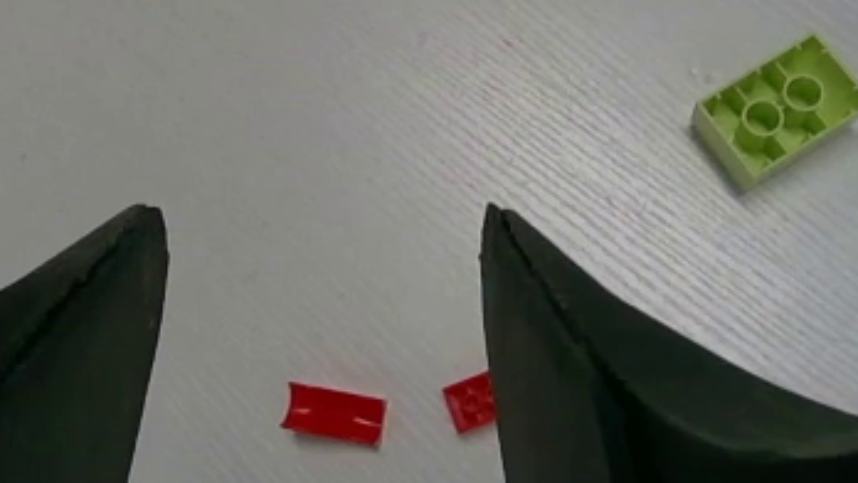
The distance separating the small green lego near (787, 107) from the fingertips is 23 centimetres.
